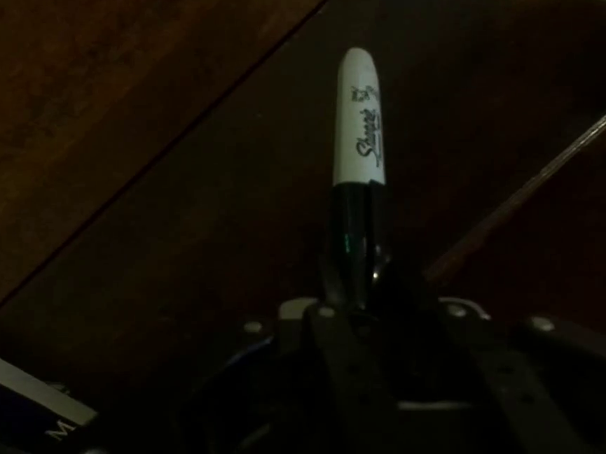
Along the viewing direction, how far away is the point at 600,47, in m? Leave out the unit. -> 0.392
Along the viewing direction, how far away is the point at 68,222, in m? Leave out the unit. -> 0.314
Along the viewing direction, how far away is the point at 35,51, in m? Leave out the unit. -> 0.271
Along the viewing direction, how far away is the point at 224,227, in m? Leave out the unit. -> 0.352
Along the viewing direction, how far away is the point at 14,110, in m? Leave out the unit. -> 0.279
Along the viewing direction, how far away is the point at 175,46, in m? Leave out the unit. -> 0.292
